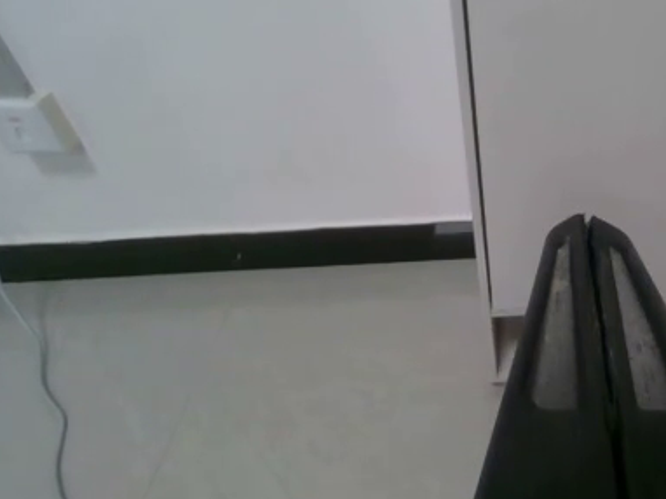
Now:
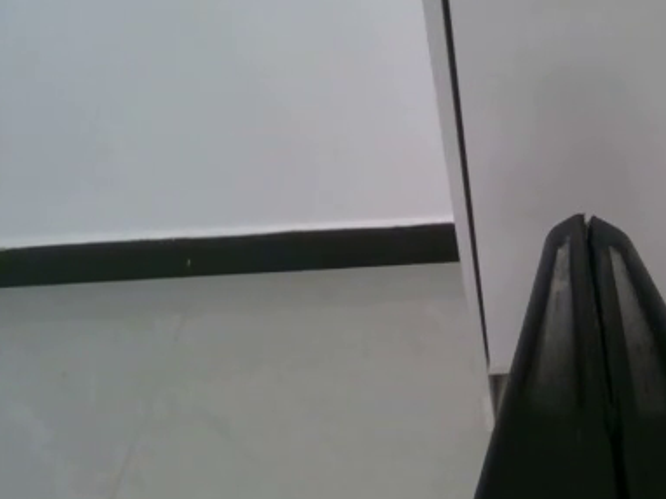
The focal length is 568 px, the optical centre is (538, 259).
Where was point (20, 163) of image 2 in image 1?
[114, 168]
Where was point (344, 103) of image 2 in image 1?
[377, 116]
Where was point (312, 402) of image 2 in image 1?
[344, 363]
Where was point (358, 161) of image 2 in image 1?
[385, 164]
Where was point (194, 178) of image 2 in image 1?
[251, 180]
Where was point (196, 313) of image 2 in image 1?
[243, 297]
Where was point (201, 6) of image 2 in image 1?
[273, 39]
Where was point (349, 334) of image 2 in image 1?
[374, 311]
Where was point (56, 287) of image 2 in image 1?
[124, 279]
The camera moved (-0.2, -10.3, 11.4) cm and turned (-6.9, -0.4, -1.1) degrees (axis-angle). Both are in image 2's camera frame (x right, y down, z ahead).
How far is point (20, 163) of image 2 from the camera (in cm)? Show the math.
Same point in image 1: (114, 168)
Lens distortion: too large to triangulate
Estimated depth ≈ 52.1 cm
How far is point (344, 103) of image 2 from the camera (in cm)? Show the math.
Same point in image 1: (377, 116)
Lens distortion: small
Without the rotation = (377, 116) rotated by (6.9, 0.4, 1.1) degrees = (379, 38)
Parallax in y = 38 - 103 = -65 px
Pixels from centre = 38 - 259 = -221 px
Depth = (focal length × move down - pixels from centre × move ahead) / parallax = (568 × (-10.3) - (-221) × 11.4) / (-65) = (-5850.4 - (-2519.4)) / (-65) = -3331 / (-65) = 51.2 cm
